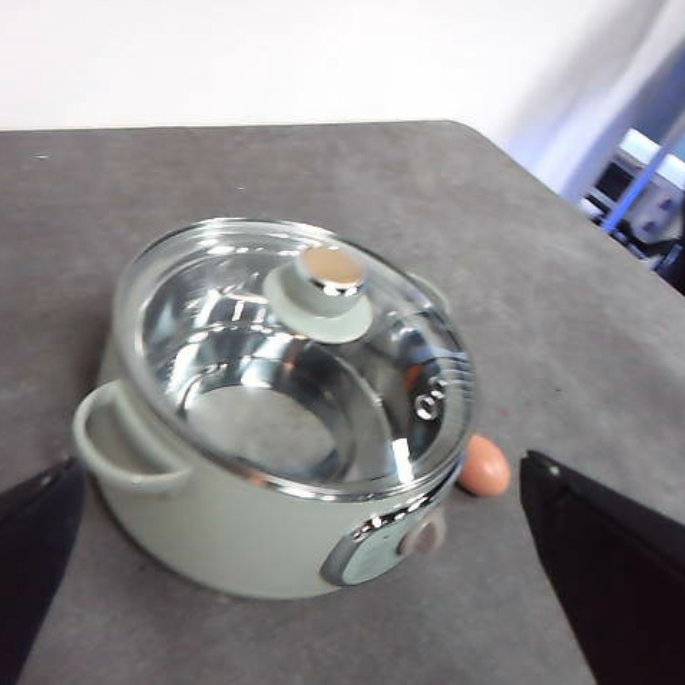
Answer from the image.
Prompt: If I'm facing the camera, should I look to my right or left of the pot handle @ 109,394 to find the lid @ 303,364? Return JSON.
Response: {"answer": "left"}

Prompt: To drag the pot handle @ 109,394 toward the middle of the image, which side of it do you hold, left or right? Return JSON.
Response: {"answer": "right"}

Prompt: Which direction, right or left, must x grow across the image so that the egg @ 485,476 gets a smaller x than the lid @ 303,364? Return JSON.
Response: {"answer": "left"}

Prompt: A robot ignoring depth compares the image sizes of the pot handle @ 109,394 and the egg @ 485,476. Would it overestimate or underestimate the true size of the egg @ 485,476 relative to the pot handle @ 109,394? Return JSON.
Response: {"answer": "underestimate"}

